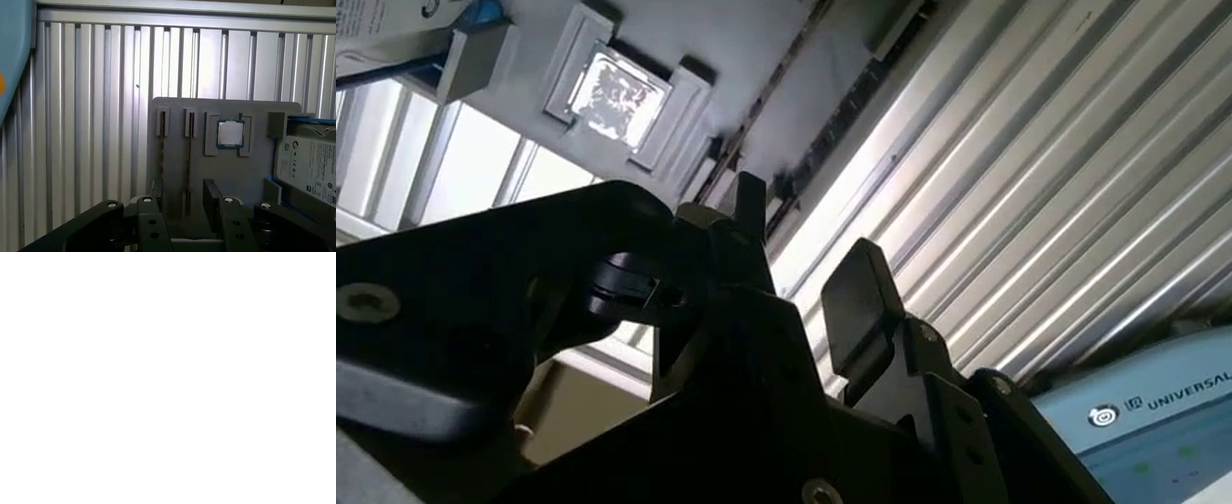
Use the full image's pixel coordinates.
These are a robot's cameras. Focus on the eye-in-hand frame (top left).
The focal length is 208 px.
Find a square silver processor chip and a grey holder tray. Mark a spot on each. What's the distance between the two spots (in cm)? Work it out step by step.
Square silver processor chip: at (229, 133), depth ≈ 27.1 cm
Grey holder tray: at (175, 157), depth ≈ 28.2 cm
Difference in the image plane ≈ 7.8 cm
Depth difference = 28.2 - 27.1 = 1.1 cm
Straight-line distance = √(difference in the image plane² + depth difference²) = √(7.8² + 1.1²) = 7.9 cm
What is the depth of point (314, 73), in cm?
28.7
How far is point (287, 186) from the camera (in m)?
0.254
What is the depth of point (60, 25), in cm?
27.3
